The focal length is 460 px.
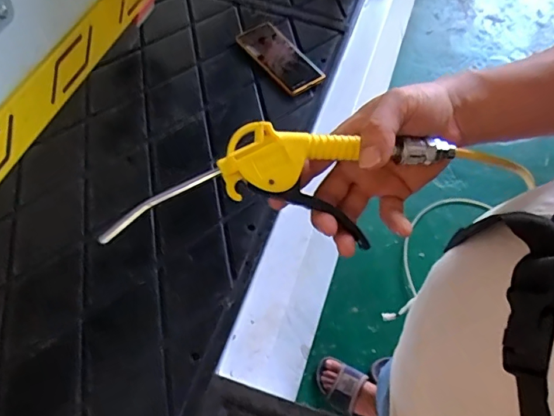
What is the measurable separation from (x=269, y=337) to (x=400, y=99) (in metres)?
0.359

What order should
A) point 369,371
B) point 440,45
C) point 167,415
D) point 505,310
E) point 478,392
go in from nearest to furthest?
point 505,310, point 478,392, point 167,415, point 369,371, point 440,45

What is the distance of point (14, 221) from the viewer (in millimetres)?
608

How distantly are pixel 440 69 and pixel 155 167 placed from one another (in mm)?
1836

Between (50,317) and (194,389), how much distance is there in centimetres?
19.5

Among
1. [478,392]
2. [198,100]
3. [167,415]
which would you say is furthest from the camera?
[198,100]

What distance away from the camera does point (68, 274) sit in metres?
0.589

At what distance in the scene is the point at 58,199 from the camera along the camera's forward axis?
2.111ft

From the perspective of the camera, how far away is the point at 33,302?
1.829 feet

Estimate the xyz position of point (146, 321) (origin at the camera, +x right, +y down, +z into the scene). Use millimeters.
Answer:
(-156, 135, 552)

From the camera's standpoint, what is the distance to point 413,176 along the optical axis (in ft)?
1.278

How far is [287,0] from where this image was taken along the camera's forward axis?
2.889 ft

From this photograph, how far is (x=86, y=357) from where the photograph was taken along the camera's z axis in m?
0.519

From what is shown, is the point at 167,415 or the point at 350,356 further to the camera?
the point at 350,356

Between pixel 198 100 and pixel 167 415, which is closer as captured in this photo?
pixel 167 415

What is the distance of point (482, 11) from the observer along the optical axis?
7.683 feet

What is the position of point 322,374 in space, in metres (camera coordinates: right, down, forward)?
(0.134, 0.485, 1.350)

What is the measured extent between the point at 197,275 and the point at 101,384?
0.536 ft

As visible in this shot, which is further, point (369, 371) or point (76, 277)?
point (369, 371)

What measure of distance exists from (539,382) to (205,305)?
0.381 meters

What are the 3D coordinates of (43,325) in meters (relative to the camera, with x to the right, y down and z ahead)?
(-0.275, 0.138, 0.545)

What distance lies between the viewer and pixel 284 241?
0.637 metres

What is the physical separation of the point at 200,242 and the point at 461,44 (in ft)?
6.792
